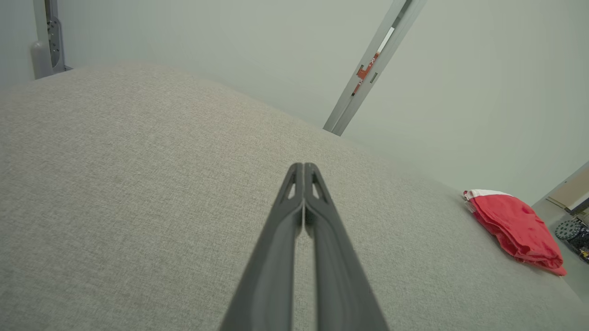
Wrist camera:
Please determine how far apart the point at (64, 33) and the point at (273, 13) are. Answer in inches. 29.3 inches
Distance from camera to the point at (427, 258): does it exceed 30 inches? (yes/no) no
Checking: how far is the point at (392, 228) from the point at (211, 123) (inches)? 12.1 inches
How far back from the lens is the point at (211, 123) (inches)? 13.4 inches
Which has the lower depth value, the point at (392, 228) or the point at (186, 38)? the point at (392, 228)
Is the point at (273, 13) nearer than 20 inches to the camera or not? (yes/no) no
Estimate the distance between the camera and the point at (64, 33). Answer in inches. 28.9 inches
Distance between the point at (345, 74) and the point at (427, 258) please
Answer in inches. 23.6 inches
